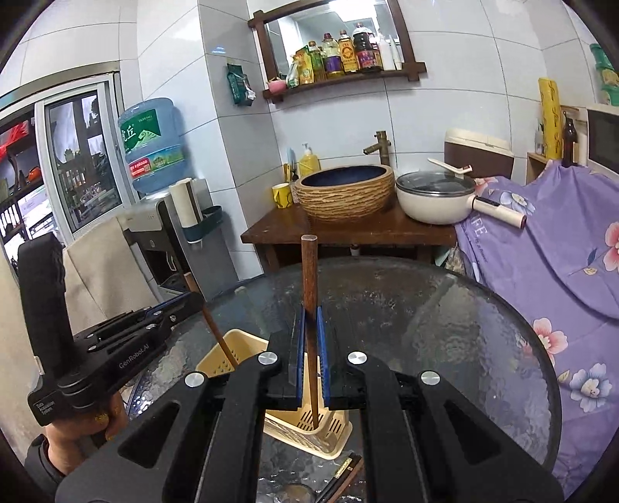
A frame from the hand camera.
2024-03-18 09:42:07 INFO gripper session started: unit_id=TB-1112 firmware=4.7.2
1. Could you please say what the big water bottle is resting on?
The water dispenser
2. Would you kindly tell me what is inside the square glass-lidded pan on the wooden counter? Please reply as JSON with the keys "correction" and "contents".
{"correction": "The glass-lidded pan is round, not square.", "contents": "not clearly visible"}
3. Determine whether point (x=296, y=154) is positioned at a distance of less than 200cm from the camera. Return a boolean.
true
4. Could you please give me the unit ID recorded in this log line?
TB-1112
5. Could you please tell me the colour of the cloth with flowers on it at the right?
The flowered cloth is purple.
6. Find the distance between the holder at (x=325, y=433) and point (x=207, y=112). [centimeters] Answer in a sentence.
The straight-line distance between the holder at (x=325, y=433) and point (x=207, y=112) is 101.6cm.
